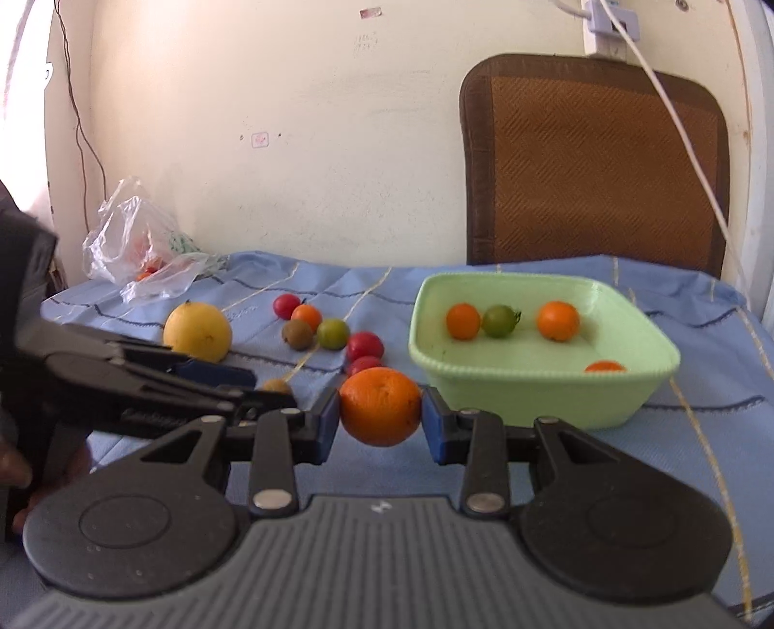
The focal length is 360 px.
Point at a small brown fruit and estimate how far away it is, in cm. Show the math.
Position in the image: (296, 333)
Endpoints: (287, 323), (310, 346)
Size in the image = sqrt((310 - 287)^2 + (346 - 323)^2) = 33 px
Actual size ≈ 2.9 cm
Distance from the camera = focal length * actual size / size in the image = 360 * 2.9 / 33 = 31.6 cm
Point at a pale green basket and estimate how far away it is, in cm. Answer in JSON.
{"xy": [522, 376], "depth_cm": 17.3}
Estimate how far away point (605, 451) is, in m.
0.068
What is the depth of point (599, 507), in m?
0.048
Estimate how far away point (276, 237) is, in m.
0.584
